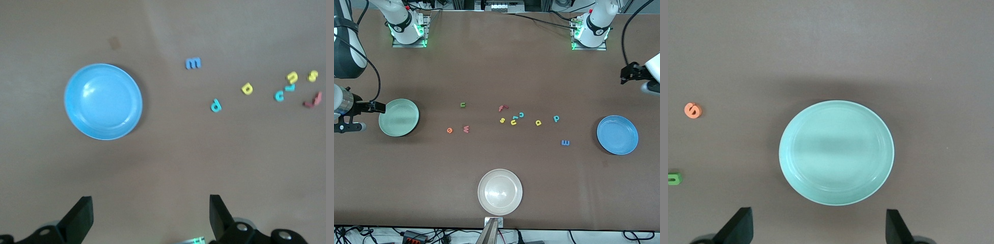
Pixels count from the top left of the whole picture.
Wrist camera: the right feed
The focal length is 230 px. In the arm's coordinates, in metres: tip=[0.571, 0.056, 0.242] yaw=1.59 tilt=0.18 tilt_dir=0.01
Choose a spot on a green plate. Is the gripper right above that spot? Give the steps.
Green plate: pixel (836, 151)
Spot straight below the gripper: (828, 125)
Gap right in the image: about 0.014 m
Gap up in the image: about -0.051 m
Image right, in the arm's axes = (cos(yaw), sin(yaw)) = (cos(1.59), sin(1.59)) = (-0.019, 1.000)
Image up, in the arm's axes = (-sin(yaw), cos(yaw)) = (-1.000, -0.019)
Move = gap right * image right + gap up * image up = 0.014 * (-0.019, 1.000) + (-0.051) * (-1.000, -0.019) = (0.051, 0.015) m
Goal = tip + move = (0.571, 0.056) + (0.051, 0.015) = (0.622, 0.071) m
Distance to move = sqrt(0.051^2 + 0.015^2) = 0.053 m
Lined up (within 0.02 m)? 0.053 >= 0.02, so no
